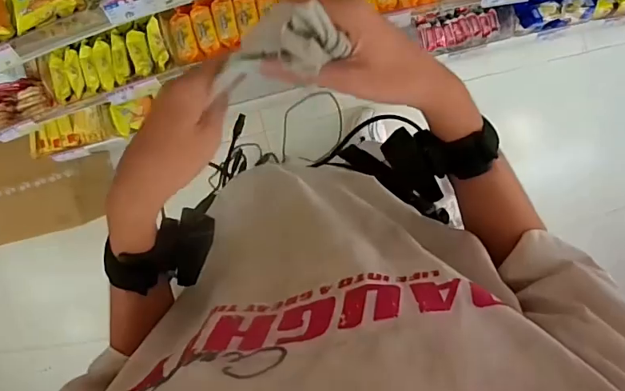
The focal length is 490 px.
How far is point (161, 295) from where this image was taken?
0.40m

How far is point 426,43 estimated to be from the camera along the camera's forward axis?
1.09 metres

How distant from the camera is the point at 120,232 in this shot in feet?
1.21

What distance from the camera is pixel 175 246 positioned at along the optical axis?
15.43 inches

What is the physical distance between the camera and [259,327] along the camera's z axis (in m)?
0.31

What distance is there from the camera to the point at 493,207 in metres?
0.40

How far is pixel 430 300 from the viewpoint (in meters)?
0.30

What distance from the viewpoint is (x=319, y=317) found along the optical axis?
12.10 inches

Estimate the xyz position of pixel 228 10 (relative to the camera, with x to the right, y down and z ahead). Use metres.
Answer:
(-0.142, -0.315, 0.790)

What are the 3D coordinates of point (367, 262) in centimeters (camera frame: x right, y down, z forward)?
(4.0, 4.9, 35.4)

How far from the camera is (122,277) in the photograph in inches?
14.49
